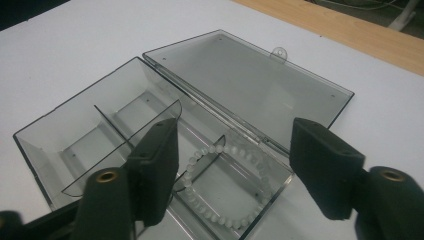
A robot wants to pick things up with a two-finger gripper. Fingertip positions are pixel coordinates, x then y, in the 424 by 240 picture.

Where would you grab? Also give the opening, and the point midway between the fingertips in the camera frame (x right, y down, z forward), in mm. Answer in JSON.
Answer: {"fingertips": [[266, 66], [289, 47]], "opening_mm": 46, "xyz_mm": [80, -76, 259]}

